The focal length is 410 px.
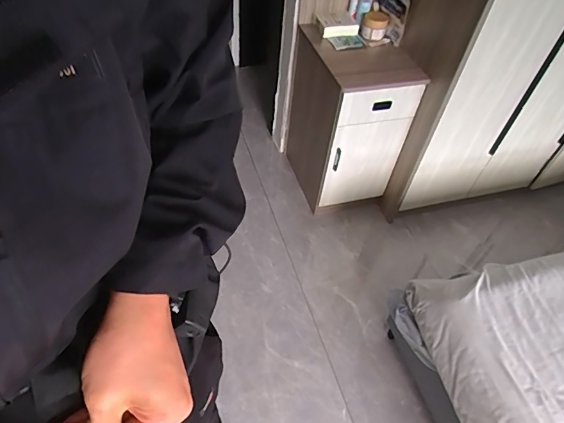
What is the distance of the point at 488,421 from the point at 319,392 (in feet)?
1.856

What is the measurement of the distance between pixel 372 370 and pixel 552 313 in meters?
0.613

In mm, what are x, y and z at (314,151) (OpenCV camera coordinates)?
(137, -254, 1731)

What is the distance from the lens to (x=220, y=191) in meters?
0.402

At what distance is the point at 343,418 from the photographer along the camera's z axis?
4.416 ft

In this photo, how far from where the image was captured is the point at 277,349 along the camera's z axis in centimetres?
147.6

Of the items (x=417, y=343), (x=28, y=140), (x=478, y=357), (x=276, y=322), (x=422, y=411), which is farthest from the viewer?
(x=276, y=322)

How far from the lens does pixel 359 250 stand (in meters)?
1.776

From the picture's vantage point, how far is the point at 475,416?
3.316 ft

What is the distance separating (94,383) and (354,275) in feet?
4.917

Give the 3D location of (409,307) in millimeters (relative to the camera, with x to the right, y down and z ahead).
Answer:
(385, 288, 1229)

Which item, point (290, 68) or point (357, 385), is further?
point (290, 68)

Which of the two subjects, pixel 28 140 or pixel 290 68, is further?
pixel 290 68

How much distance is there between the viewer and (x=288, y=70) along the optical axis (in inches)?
70.34

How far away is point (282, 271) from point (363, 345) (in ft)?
1.380

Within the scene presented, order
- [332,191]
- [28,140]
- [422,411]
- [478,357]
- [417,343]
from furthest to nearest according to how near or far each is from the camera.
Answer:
1. [332,191]
2. [422,411]
3. [417,343]
4. [478,357]
5. [28,140]

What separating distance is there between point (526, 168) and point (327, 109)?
0.886 meters

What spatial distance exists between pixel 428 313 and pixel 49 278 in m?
1.133

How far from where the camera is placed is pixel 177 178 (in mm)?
359

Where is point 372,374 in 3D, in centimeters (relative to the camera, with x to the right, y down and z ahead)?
(32.0, 57.9, 145.0)

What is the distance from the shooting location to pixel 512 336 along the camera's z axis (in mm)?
1083

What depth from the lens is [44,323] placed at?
213mm

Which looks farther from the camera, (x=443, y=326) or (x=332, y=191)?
(x=332, y=191)
